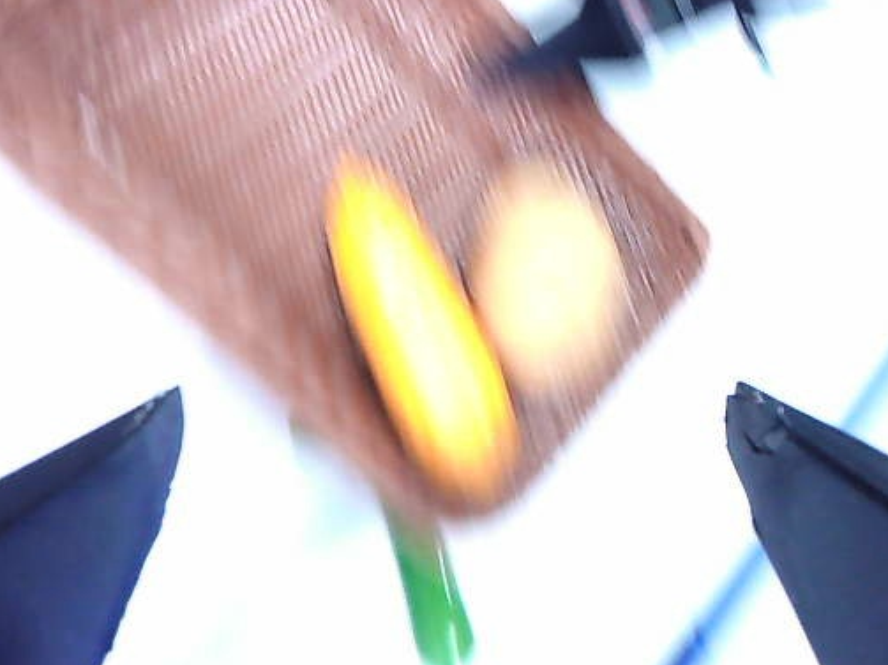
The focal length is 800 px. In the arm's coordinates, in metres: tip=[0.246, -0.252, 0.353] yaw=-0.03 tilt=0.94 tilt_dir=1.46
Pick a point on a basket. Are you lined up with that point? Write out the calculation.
Basket: pixel (233, 92)
Going straight down, the gripper lands at: (395, 644)
Error right in the image ≈ -0.091 m
Error up in the image ≈ 0.221 m
Image right, in the arm's axes = (cos(yaw), sin(yaw)) = (cos(-0.03), sin(-0.03)) = (1.000, -0.030)
Image up, in the arm's axes = (-sin(yaw), cos(yaw)) = (0.030, 1.000)
Move = error right * image right + error up * image up = -0.091 * (1.000, -0.030) + 0.221 * (0.030, 1.000) = (-0.084, 0.224) m
New position = tip + move = (0.246, -0.252) + (-0.084, 0.224) = (0.162, -0.028) m
Length of the move = sqrt((-0.084)^2 + 0.224^2) = 0.239 m
Lined up (within 0.02 m)? 0.239 >= 0.02, so no
